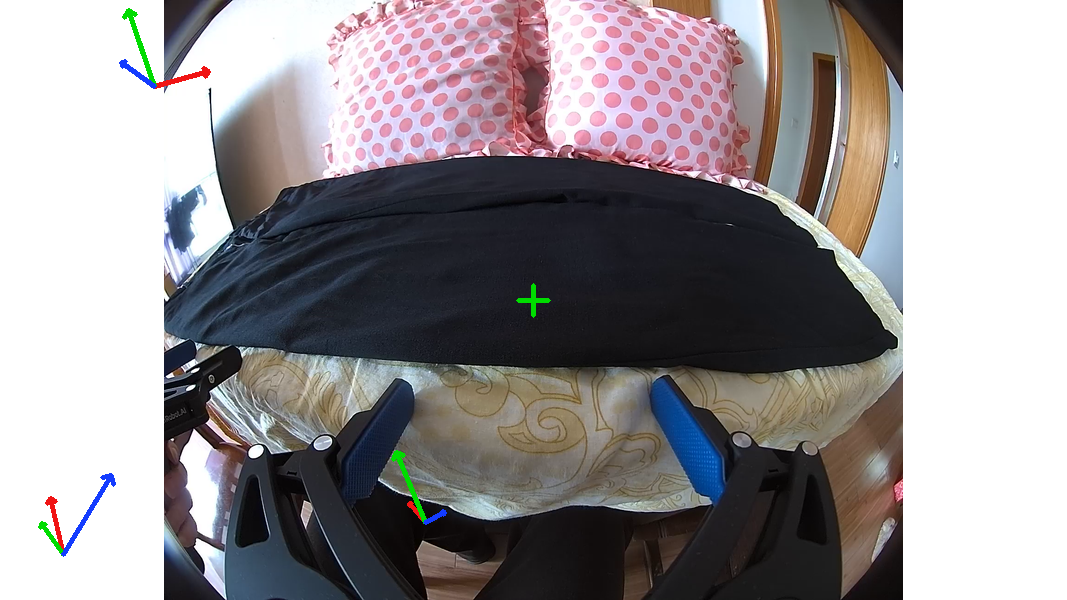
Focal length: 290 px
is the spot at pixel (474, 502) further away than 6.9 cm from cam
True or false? true
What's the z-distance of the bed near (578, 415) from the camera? 10.1 cm
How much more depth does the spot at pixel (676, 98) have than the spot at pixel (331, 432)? 25.1 cm
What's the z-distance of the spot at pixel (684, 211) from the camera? 24.8 cm
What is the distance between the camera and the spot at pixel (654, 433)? 9.6 cm
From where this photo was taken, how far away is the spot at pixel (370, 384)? 11.2 cm
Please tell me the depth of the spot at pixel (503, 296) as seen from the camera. 14.9 cm
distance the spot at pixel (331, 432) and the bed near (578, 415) 11.1 cm
